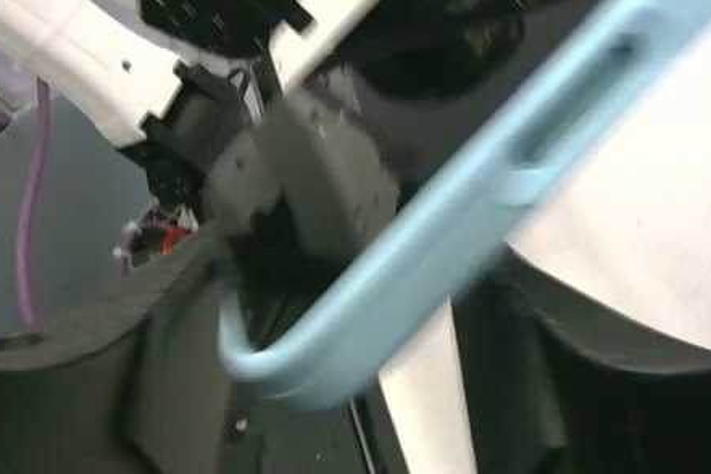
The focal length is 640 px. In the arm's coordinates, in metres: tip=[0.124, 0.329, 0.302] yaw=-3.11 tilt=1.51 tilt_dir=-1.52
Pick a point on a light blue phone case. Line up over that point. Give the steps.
Light blue phone case: at (442, 241)
Going straight down, the gripper lands at: (506, 466)
Gap right in the picture ≈ 0.031 m, ignoring height (the point only appears left of the landing spot because of the viewpoint)
Gap up in the picture ≈ -0.037 m, ignoring height (the point only appears above the landing spot because of the viewpoint)
Picture right, in the arm's axes = (cos(yaw), sin(yaw)) = (cos(-3.11), sin(-3.11)) = (-1.000, -0.032)
Picture up, in the arm's axes = (-sin(yaw), cos(yaw)) = (0.032, -1.000)
Move = gap right * picture right + gap up * picture up = 0.031 * (-1.000, -0.032) + (-0.037) * (0.032, -1.000) = (-0.032, 0.036) m
Goal = tip + move = (0.124, 0.329) + (-0.032, 0.036) = (0.092, 0.365) m
Length of the move = sqrt((-0.032)^2 + 0.036^2) = 0.048 m
Lined up before the move (within 0.02 m)? 0.048 >= 0.02, so no
